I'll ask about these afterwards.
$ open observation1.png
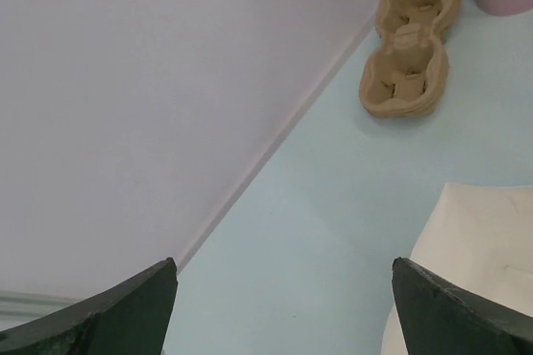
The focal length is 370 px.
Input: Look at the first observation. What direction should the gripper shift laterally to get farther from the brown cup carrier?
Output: left
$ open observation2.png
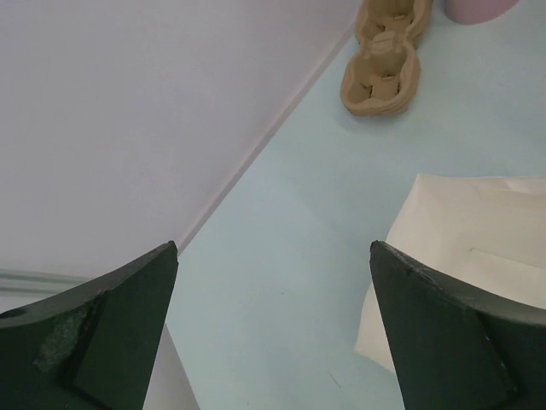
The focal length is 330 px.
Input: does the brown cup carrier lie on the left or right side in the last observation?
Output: right
